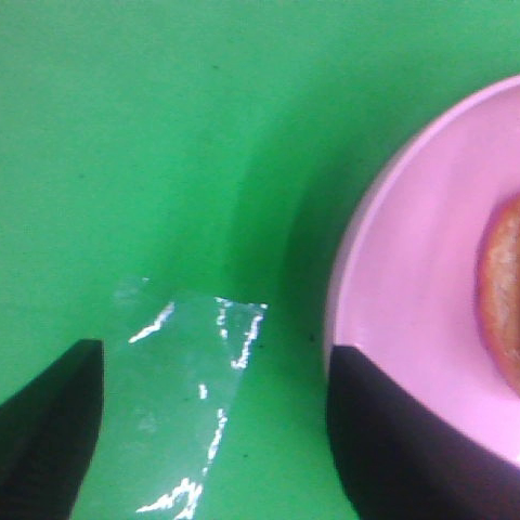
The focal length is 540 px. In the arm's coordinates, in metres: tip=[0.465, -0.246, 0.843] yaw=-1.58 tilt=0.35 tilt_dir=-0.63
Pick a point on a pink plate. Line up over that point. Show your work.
Pink plate: pixel (405, 293)
Where the gripper would land: (167, 301)
Offset right in the image ≈ 0.091 m
Offset up in the image ≈ 0.004 m
Image right, in the arm's axes = (cos(yaw), sin(yaw)) = (cos(-1.58), sin(-1.58)) = (-0.009, -1.000)
Image up, in the arm's axes = (-sin(yaw), cos(yaw)) = (1.000, -0.009)
Move = offset right × image right + offset up × image up = 0.091 × (-0.009, -1.000) + 0.004 × (1.000, -0.009) = (0.003, -0.091) m
Target = tip + move = (0.465, -0.246) + (0.003, -0.091) = (0.468, -0.337) m
Distance to move = √(0.003² + (-0.091)²) = 0.091 m
Lined up already (within 0.02 m)? 0.091 ≥ 0.02, so no
